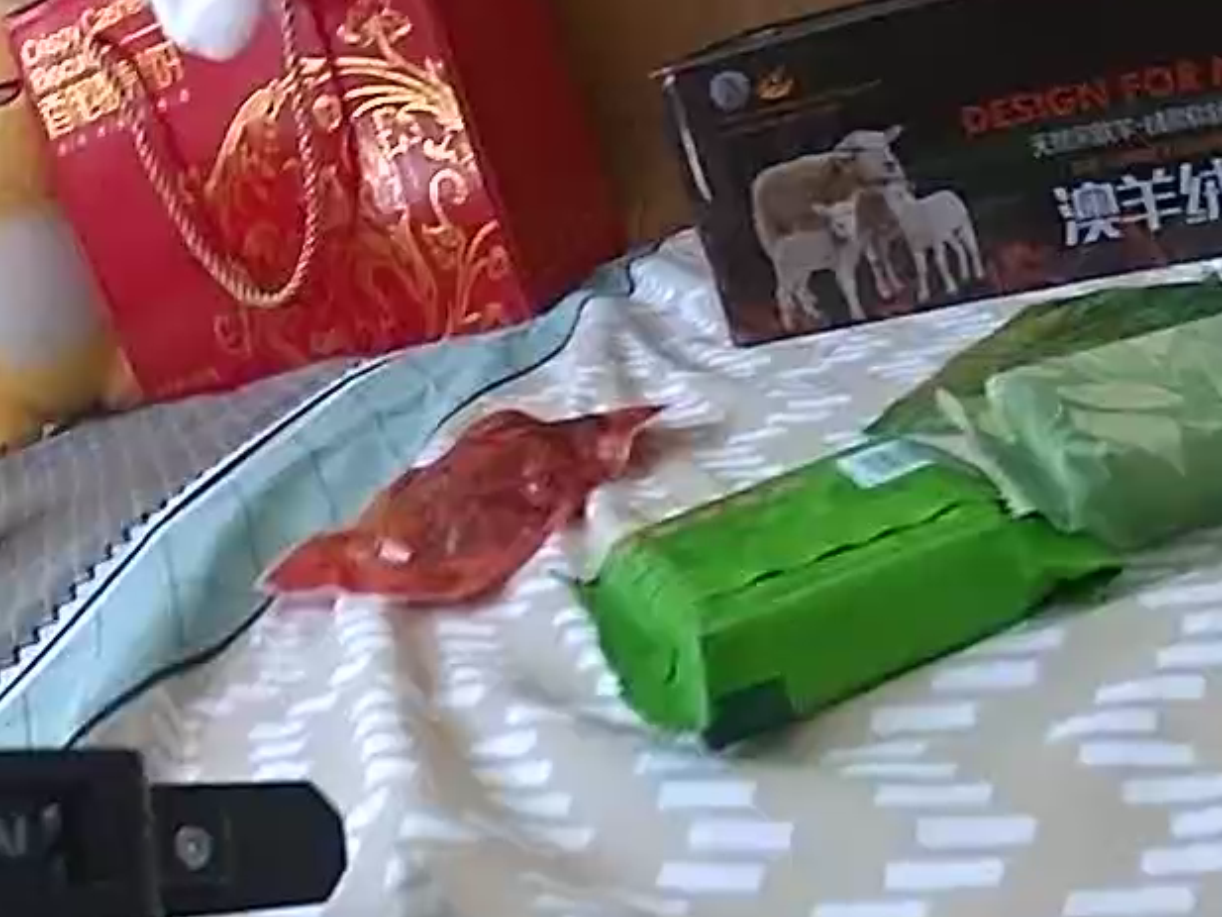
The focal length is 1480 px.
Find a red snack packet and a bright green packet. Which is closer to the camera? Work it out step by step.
Red snack packet: pixel (466, 529), depth: about 31.8 cm
Bright green packet: pixel (824, 595), depth: about 21.4 cm
Comparison: 21.4 < 31.8
Closer: bright green packet
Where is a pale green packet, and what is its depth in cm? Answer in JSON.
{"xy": [1211, 391], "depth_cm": 23.0}
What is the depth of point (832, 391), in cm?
33.9
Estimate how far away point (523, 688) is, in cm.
25.5
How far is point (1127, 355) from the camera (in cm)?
25.2
